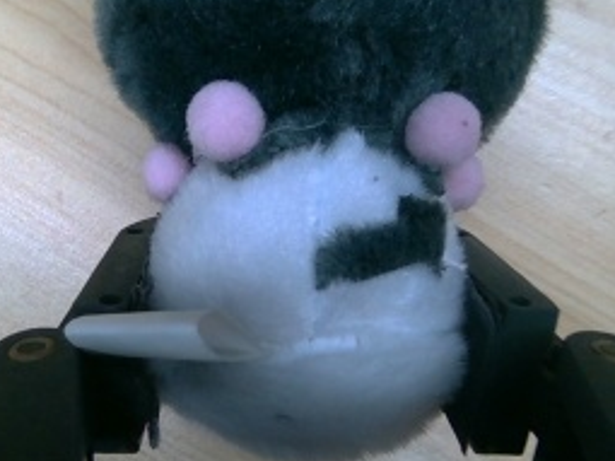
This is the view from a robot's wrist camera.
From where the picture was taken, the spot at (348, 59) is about 6 centimeters away.
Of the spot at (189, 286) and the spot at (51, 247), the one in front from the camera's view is the spot at (189, 286).
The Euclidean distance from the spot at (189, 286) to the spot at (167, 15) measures 3 centimeters.
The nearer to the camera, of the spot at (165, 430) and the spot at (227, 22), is the spot at (227, 22).
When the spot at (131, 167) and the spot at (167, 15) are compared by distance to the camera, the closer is the spot at (167, 15).
